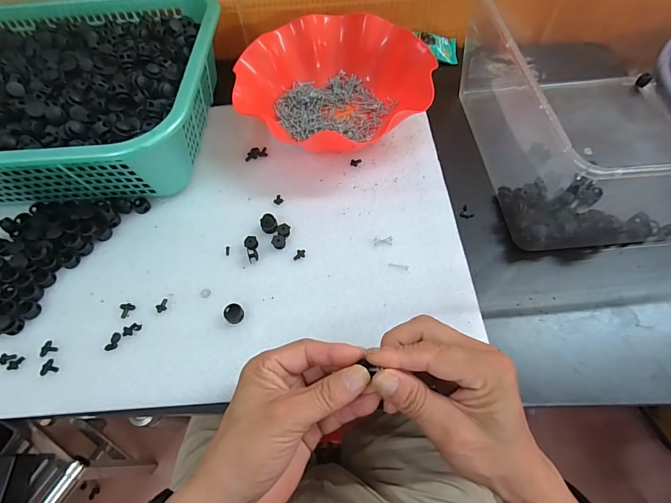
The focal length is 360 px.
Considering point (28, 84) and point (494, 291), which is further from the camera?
point (28, 84)

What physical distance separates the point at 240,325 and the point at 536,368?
10.41 inches

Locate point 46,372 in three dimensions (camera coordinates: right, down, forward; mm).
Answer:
(-256, 107, 321)

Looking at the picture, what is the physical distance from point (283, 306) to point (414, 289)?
0.125 m

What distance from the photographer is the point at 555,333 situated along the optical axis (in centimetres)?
32.7

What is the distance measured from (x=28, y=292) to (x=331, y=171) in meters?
0.331

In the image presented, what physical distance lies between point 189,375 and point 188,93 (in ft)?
0.864

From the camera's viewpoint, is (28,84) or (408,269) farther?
(28,84)

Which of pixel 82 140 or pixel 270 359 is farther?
pixel 82 140

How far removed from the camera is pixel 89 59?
0.428 metres

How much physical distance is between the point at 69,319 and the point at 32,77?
29.2 cm

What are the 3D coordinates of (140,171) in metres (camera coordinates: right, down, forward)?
(-0.195, -0.080, 0.361)

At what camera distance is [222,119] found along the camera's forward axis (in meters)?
0.478

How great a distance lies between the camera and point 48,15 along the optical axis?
1.604 ft

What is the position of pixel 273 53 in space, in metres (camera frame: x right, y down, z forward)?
(-0.080, -0.255, 0.466)

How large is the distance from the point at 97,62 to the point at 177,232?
226mm

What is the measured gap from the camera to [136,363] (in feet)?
1.060

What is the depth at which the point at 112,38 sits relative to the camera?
1.475 feet

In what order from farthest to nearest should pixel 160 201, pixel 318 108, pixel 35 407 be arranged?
pixel 318 108, pixel 160 201, pixel 35 407

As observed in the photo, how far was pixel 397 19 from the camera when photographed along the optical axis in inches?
20.68

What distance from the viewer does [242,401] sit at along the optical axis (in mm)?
245

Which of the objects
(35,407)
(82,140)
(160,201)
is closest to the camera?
(35,407)

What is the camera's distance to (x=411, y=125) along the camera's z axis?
18.03 inches
